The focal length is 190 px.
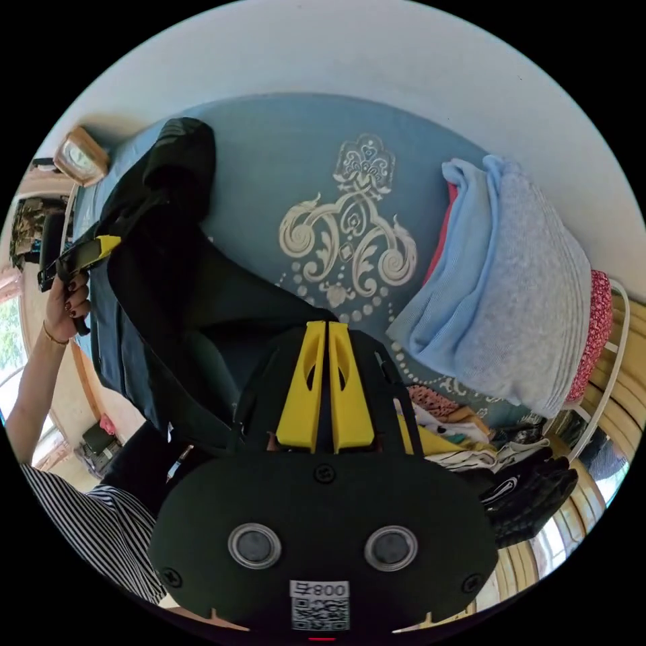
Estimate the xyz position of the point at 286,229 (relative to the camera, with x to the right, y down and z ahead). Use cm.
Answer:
(-6.2, -14.7, 25.9)

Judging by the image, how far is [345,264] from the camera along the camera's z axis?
0.271 metres

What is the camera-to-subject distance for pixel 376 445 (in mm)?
59

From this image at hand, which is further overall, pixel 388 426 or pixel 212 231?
pixel 212 231

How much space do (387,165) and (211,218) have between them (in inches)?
11.99

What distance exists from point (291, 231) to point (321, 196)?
7.3cm

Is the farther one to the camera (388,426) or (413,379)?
(413,379)

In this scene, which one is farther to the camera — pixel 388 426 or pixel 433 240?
pixel 433 240

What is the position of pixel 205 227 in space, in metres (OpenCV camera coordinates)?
(-0.209, -0.173, 0.258)

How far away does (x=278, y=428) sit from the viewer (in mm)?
61

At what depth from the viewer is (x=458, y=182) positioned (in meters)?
0.180

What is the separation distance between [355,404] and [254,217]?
301 millimetres

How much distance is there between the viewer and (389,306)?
28.8 centimetres

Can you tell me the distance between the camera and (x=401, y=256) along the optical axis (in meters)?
0.265

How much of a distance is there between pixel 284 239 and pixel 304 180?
10.2cm

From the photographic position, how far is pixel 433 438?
23.0cm

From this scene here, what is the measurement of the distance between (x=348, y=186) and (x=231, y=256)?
0.708 ft

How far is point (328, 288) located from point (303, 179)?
18.0 cm

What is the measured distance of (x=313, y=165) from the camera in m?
0.232

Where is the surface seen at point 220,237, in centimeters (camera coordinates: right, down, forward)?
(-17.7, -14.9, 26.4)

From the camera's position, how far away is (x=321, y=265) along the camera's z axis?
0.272m
